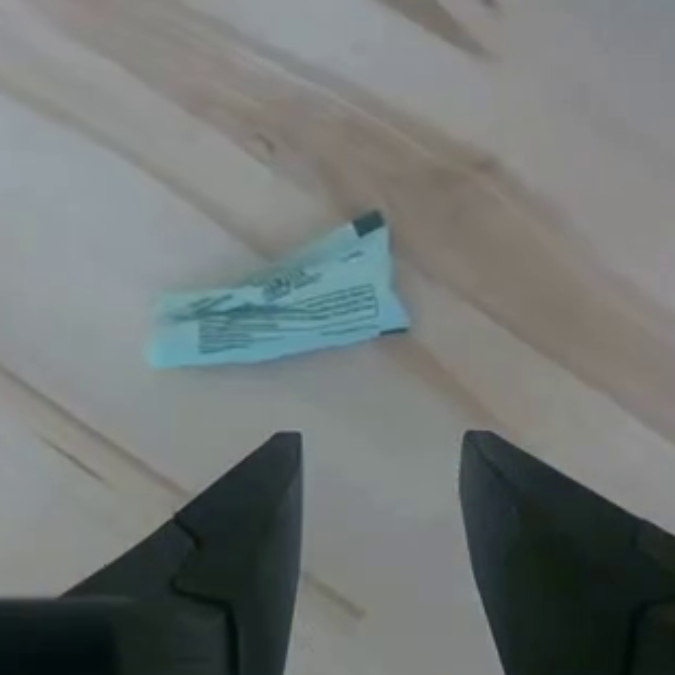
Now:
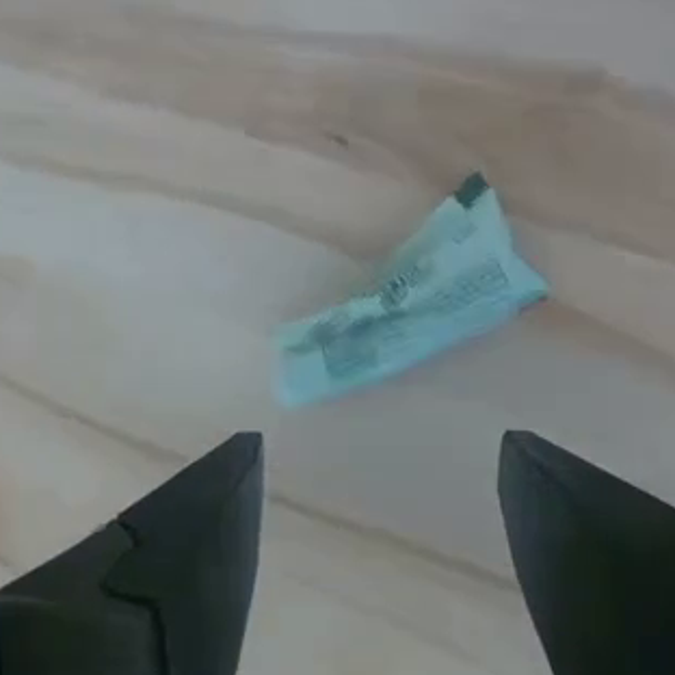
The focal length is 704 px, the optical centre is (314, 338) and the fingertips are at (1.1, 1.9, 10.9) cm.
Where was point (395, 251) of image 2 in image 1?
[289, 254]
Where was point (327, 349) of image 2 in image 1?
[204, 323]
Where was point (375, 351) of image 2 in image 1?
[246, 335]
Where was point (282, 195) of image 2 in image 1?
[203, 176]
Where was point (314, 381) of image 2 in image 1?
[184, 351]
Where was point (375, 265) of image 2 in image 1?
[268, 261]
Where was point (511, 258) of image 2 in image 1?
[385, 288]
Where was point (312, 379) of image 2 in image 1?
[183, 348]
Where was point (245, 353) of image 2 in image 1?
[127, 309]
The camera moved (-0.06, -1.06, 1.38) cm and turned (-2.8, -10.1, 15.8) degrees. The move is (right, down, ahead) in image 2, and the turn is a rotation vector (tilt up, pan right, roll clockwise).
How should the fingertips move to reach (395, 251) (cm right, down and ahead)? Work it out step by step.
In image 1: (289, 254)
Lens distortion: small
Without the rotation = (289, 254) rotated by (2.8, 10.1, -15.8) degrees = (385, 212)
Shift in y = 212 - 251 = -39 px
Pixels from centre = 212 - 338 = -126 px
Depth = (focal length * move down - pixels from centre * move ahead) / shift = (704 * (-1.06) - (-126) * 1.38) / (-39) = (-746.24 - (-173.88)) / (-39) = -572.36 / (-39) = 14.7 cm
Right of the camera = (x - centre x) * depth / focal length = (395 - 314) * 14.7 / 704 = 1.7 cm
Down from the camera = (y - centre y) * depth / focal length = (251 - 338) * 14.7 / 704 = -1.8 cm
Offset = (right, down, depth) - fingertips = (1.7, -1.8, 14.7) - (1.1, 1.9, 10.9) = (0.6, -3.7, 3.8) cm
Between the fingers? no
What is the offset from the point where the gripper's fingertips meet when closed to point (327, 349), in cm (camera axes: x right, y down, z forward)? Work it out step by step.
In image 1: (204, 323)
Lens distortion: small
Without the rotation = (204, 323) rotated by (2.8, 10.1, -15.8) degrees = (323, 303)
Shift in y = 303 - 349 = -46 px
Pixels from centre = 303 - 338 = -35 px
Depth = (focal length * move down - pixels from centre * move ahead) / shift = (704 * (-1.06) - (-35) * 1.38) / (-46) = (-746.24 - (-48.3)) / (-46) = -697.94 / (-46) = 15.2 cm
Right of the camera = (x - centre x) * depth / focal length = (327 - 314) * 15.2 / 704 = 0.3 cm
Down from the camera = (y - centre y) * depth / focal length = (349 - 338) * 15.2 / 704 = 0.2 cm
Offset = (right, down, depth) - fingertips = (0.3, 0.2, 15.2) - (1.1, 1.9, 10.9) = (-0.8, -1.7, 4.3) cm
Between the fingers? no
